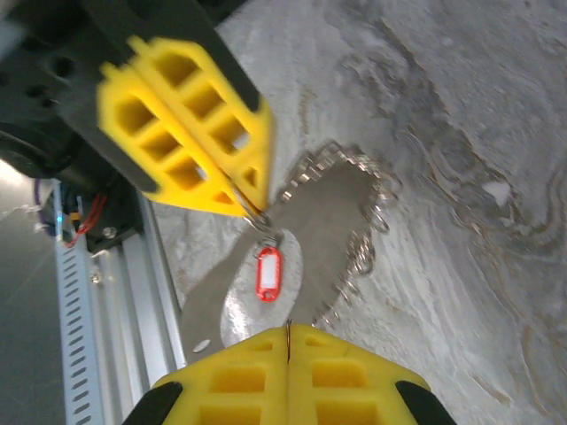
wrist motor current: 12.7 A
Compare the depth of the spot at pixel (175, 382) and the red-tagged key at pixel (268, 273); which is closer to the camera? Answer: The spot at pixel (175, 382), I think.
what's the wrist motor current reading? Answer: the wrist motor current reads 12.7 A.
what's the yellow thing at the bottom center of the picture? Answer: the gripper's fingers
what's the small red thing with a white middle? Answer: it looks like a red key tag with a white label.
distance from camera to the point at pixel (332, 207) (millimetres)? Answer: About 319 mm from the camera.
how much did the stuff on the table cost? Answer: can't tell from the photo
